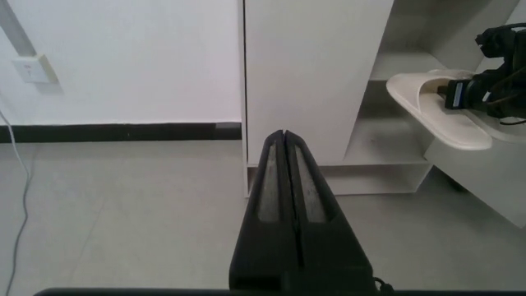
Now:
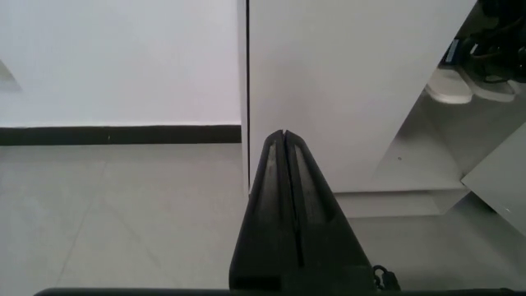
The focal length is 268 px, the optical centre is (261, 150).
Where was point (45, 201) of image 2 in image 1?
[74, 186]
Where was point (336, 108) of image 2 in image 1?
[310, 85]
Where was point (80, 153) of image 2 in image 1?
[103, 148]
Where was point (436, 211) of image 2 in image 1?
[409, 189]
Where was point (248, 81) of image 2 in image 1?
[245, 64]
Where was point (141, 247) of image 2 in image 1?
[157, 220]
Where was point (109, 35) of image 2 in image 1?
[137, 47]
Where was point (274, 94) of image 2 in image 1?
[264, 73]
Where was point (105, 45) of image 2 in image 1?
[133, 54]
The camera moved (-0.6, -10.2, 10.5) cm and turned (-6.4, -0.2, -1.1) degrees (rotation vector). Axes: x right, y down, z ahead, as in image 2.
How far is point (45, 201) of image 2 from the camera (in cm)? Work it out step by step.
Same point in image 1: (74, 186)
Lens distortion: small
Corrected for the turn = (74, 186) rotated by (6.4, 0.2, 1.1) degrees = (76, 152)
Shift in y = 152 − 201 = -49 px
Pixels from centre = 152 − 150 = 2 px
Depth = (focal length × move down − pixels from centre × move ahead) ÷ shift = (268 × (-10.2) − 2 × 10.5) ÷ (-49) = (-2733.6 − 21) ÷ (-49) = -2754.6 ÷ (-49) = 56.2 cm
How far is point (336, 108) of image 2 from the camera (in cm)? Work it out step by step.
Same point in image 1: (310, 85)
Lens distortion: small
Corrected for the turn = (310, 85) rotated by (6.4, 0.2, 1.1) degrees = (314, 53)
Shift in y = 53 − 108 = -55 px
Pixels from centre = 53 − 150 = -97 px
Depth = (focal length × move down − pixels from centre × move ahead) ÷ shift = (268 × (-10.2) − (-97) × 10.5) ÷ (-55) = (-2733.6 − (-1018.5)) ÷ (-55) = -1715.1 ÷ (-55) = 31.2 cm
